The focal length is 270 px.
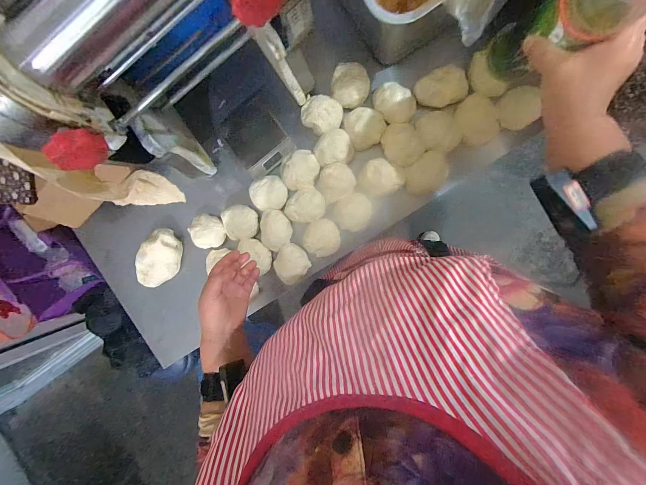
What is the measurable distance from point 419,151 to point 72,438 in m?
2.26

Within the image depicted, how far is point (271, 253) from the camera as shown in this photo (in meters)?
0.54

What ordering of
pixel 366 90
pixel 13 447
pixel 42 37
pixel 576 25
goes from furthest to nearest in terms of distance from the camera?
pixel 13 447
pixel 366 90
pixel 576 25
pixel 42 37

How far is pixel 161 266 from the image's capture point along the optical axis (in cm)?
55.1

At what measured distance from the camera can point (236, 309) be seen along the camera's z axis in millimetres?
433

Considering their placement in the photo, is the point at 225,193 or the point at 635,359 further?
the point at 225,193

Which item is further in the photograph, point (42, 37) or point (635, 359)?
point (42, 37)

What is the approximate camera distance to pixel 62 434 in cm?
153.1

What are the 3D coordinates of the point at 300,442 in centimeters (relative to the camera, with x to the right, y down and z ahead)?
(-1.6, 14.1, 19.5)

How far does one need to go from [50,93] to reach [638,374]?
0.47 meters

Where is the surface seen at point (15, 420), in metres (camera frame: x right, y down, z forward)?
(-1.614, 0.928, 1.441)

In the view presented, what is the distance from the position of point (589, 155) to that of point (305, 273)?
42.8cm

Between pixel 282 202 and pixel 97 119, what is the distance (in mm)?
292

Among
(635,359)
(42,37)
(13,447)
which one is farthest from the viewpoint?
(13,447)

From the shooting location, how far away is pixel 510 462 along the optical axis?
13.6cm

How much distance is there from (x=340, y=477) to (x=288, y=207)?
40.9 cm

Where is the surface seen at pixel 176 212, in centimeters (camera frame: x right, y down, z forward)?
(-32.1, -6.6, 60.2)

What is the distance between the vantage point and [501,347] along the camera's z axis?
0.18 metres

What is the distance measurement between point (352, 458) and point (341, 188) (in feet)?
1.33

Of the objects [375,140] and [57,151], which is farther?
[375,140]

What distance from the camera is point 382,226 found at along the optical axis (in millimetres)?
507

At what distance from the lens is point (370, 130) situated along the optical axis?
48.4cm

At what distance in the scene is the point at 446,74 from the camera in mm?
449
